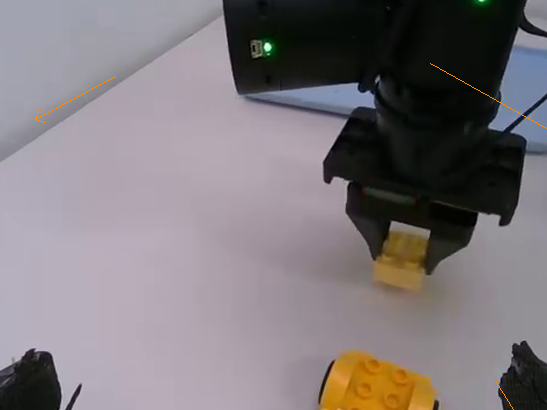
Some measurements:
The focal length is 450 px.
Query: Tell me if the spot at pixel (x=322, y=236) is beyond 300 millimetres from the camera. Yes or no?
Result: Yes
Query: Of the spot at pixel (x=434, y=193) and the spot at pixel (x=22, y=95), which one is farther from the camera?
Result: spot at pixel (x=22, y=95)
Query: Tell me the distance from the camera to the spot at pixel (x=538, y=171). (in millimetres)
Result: 430
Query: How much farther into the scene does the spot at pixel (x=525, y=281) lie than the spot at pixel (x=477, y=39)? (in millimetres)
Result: 147
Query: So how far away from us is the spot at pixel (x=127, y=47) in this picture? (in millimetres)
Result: 648
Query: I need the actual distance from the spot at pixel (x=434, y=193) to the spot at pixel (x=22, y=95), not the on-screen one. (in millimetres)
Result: 481
